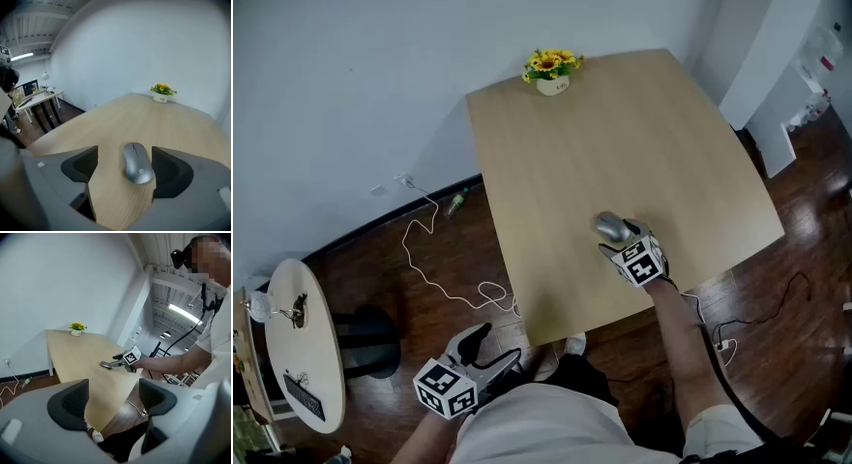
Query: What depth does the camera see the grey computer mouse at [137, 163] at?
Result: 0.119 m.
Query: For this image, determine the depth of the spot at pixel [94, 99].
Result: 1.317 m.
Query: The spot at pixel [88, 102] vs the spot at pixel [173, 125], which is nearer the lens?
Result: The spot at pixel [173, 125].
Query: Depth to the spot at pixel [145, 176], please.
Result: 0.088 m.
